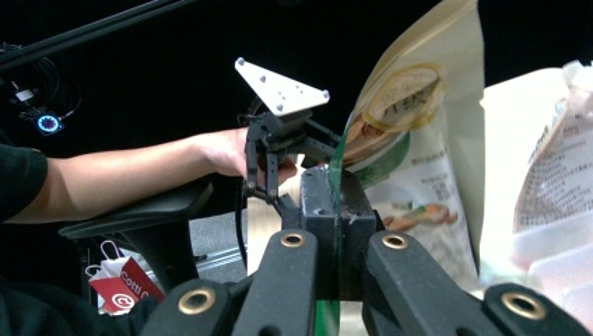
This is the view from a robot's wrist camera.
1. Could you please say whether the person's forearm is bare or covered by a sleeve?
Bare
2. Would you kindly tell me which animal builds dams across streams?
The beaver
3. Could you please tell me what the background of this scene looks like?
Mostly black and dark
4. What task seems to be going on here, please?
Handling a packet with grippers
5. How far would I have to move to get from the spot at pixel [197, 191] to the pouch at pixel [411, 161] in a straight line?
From the spot at pixel [197, 191] to the pouch at pixel [411, 161] it is 350mm.
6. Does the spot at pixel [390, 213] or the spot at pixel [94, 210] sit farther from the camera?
For the spot at pixel [390, 213] versus the spot at pixel [94, 210], the deeper object is the spot at pixel [94, 210].
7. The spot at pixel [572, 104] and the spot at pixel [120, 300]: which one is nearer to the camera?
Of the two, the spot at pixel [572, 104] and the spot at pixel [120, 300], the one nearest the camera is the spot at pixel [572, 104].
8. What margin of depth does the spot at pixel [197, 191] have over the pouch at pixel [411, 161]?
Subtracting the depth of the pouch at pixel [411, 161] from that of the spot at pixel [197, 191] gives 287mm.
